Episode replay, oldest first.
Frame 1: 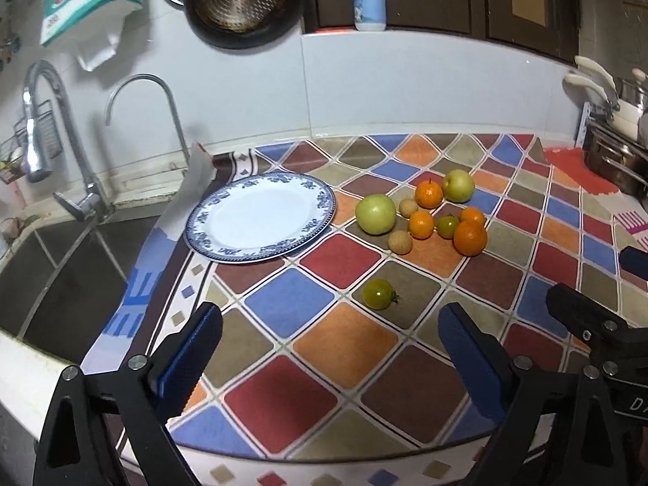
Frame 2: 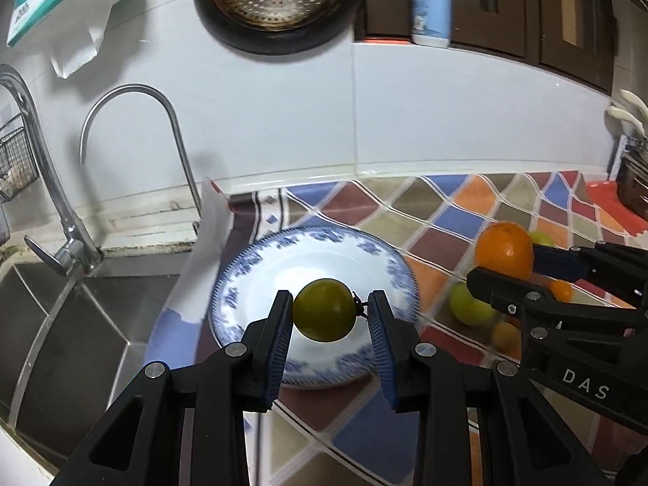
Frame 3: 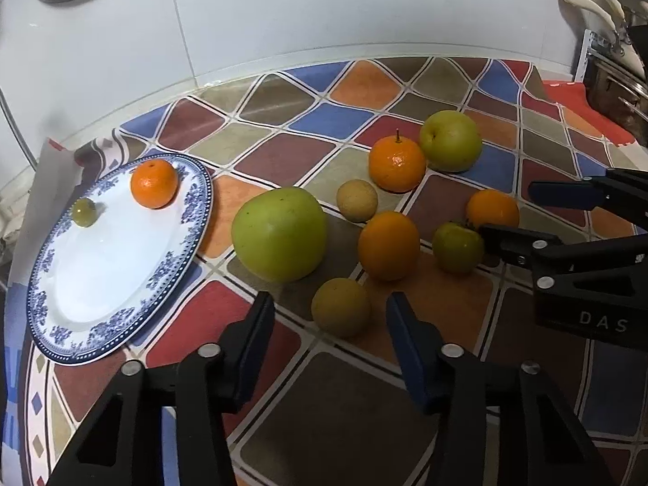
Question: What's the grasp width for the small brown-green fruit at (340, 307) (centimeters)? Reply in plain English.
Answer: It measures about 2.8 centimeters.

